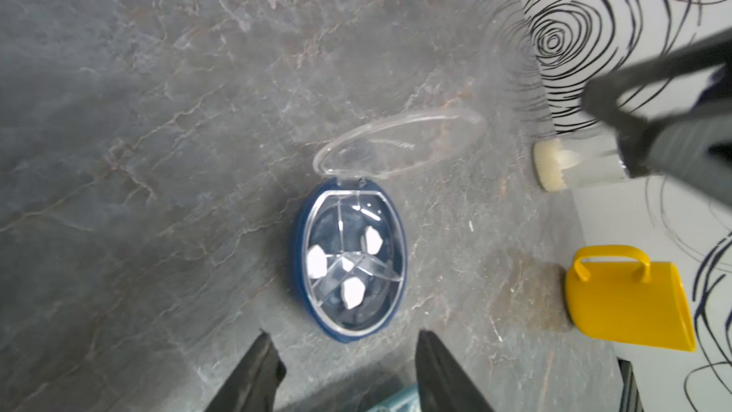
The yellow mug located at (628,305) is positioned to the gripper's right.
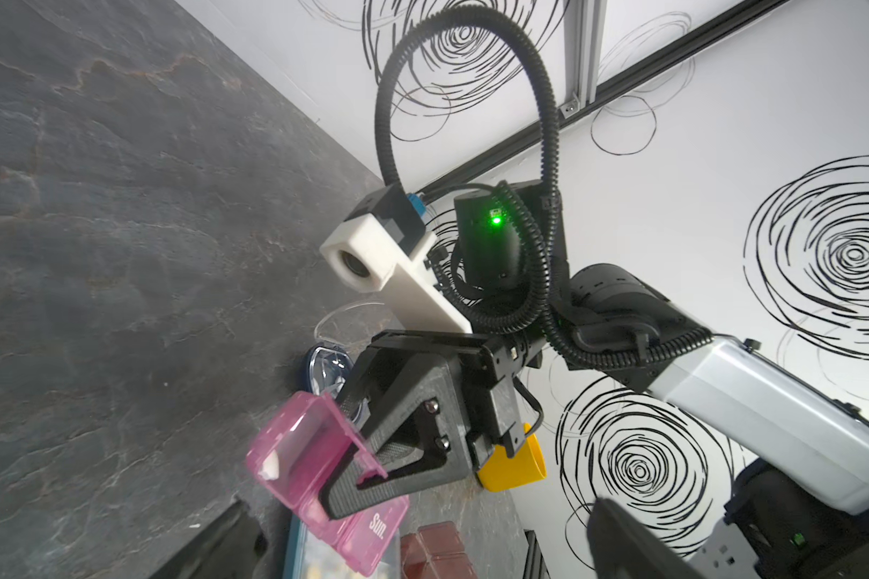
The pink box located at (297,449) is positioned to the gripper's left.
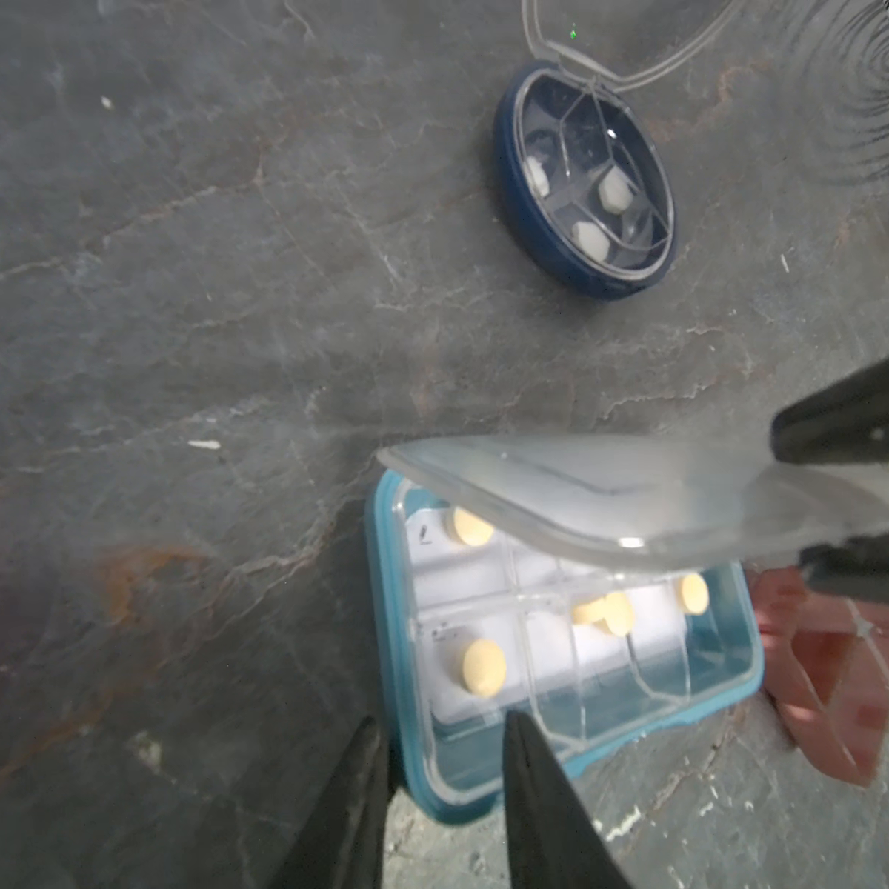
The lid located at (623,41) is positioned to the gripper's right.
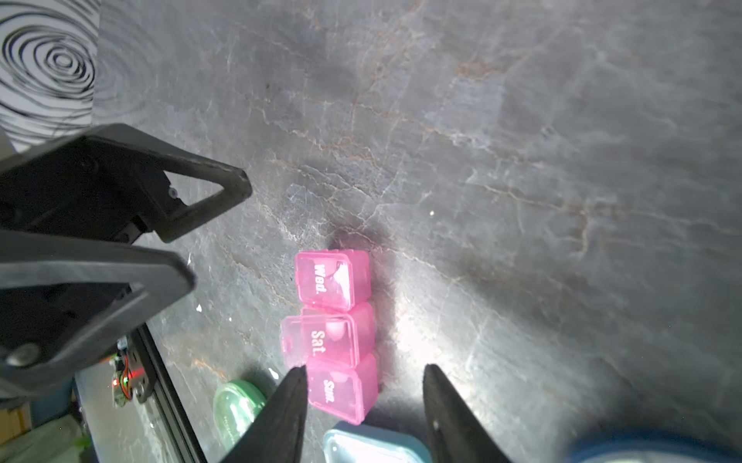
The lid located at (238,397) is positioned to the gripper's left.
